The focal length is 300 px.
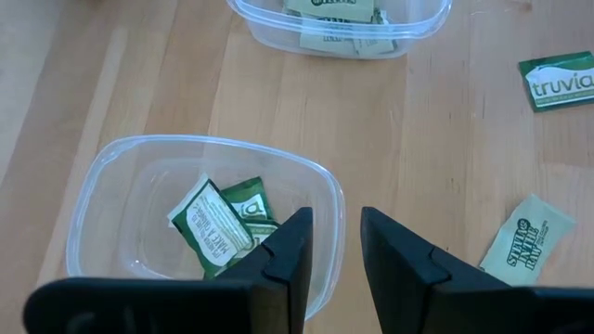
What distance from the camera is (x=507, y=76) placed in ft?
0.734

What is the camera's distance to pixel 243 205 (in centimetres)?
19.3

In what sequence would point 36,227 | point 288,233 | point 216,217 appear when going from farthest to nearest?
point 36,227 > point 216,217 > point 288,233

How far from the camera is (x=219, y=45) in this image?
0.768 ft

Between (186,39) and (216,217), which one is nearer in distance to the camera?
(216,217)

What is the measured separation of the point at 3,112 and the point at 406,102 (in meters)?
0.303

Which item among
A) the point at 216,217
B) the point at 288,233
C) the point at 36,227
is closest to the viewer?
the point at 288,233

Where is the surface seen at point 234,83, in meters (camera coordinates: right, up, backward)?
(-0.049, 0.065, -0.227)

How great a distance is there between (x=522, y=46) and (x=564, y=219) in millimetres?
131

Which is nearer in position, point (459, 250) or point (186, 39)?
point (459, 250)

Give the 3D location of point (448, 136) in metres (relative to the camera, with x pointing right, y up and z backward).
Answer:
(0.107, 0.024, -0.215)

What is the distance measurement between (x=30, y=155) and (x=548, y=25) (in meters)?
0.405

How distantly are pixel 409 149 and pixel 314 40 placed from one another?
4.23 inches

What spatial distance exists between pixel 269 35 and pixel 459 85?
0.488 ft

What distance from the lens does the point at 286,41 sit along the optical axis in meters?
0.231

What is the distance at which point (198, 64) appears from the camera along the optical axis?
231 mm

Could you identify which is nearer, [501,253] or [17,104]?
[501,253]

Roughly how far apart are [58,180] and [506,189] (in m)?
0.316

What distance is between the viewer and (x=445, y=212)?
0.204m

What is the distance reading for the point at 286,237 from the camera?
0.262ft

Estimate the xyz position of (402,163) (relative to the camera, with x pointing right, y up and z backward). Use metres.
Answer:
(0.072, 0.005, -0.212)

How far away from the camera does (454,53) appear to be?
22.9 cm

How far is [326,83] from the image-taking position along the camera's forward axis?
0.741 feet
